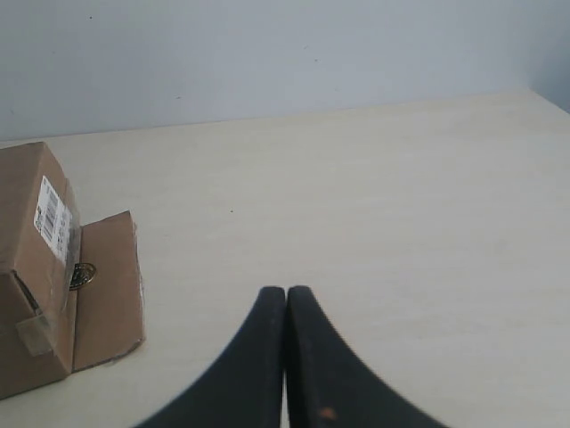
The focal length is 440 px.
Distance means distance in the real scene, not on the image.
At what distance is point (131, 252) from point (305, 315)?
1.187 ft

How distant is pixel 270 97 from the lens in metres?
0.676

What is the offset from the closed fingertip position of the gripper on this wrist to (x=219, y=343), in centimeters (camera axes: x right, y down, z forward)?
(-4.9, 8.0, 21.9)

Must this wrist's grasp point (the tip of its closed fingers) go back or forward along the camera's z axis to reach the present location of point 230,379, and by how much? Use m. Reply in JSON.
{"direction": "back", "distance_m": 0.047}

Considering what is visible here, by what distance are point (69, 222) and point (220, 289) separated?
14.6cm

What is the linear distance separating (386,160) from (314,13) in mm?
232

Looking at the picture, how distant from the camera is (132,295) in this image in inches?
14.93

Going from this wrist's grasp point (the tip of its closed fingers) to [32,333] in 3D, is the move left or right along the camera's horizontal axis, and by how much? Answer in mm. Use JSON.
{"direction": "left", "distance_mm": 162}

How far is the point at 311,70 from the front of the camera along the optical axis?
65.7cm

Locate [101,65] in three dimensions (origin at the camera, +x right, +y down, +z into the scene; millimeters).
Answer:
(-256, -186, 624)

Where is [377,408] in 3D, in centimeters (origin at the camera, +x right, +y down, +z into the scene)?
(1.4, 3.1, 6.5)

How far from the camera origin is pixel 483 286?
369 mm

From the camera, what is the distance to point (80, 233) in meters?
0.430

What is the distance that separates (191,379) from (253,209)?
0.679 ft

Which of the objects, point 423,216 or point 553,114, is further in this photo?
point 553,114

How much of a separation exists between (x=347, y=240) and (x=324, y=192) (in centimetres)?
9.0

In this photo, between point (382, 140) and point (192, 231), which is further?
point (382, 140)

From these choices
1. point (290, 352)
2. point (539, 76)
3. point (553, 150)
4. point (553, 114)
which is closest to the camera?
point (290, 352)

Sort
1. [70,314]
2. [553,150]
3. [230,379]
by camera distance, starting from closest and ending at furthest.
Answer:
[230,379]
[70,314]
[553,150]

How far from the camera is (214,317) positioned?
0.361 metres

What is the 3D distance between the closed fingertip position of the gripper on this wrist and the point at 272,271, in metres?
0.283

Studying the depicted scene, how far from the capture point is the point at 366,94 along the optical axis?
2.256 feet

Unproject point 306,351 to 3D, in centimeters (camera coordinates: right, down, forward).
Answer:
(0.4, 2.9, 8.4)

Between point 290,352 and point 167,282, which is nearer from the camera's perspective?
point 290,352

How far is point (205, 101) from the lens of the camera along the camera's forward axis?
66.9cm

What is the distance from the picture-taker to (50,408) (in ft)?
0.999

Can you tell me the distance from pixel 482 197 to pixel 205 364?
13.09 inches
